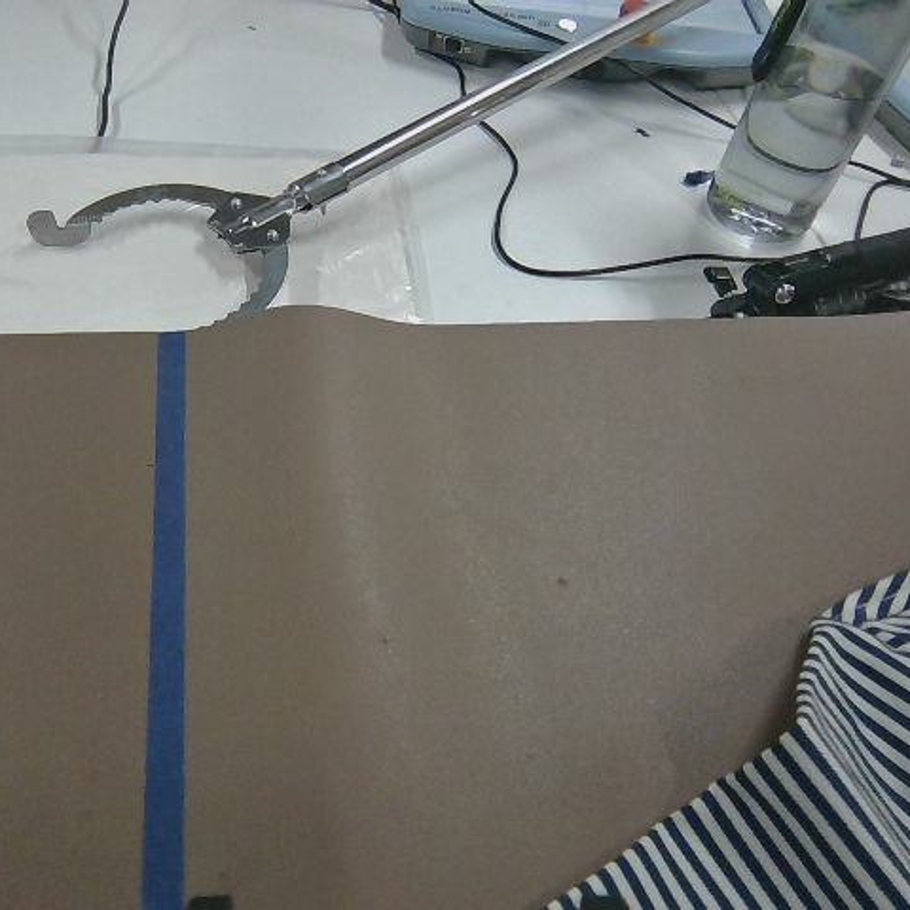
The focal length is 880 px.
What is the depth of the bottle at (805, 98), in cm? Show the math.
Physical size ≈ 7.5 cm
Edges: (755, 69), (865, 132)
Apparent size = sqrt((865 - 755)^2 + (132 - 69)^2) = 127 px
Depth = focal length * physical size / apparent size = 880 * 7.5 / 127 = 52.0 cm
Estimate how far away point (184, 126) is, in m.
0.609
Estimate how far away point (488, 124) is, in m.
0.641
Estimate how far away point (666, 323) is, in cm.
35.6
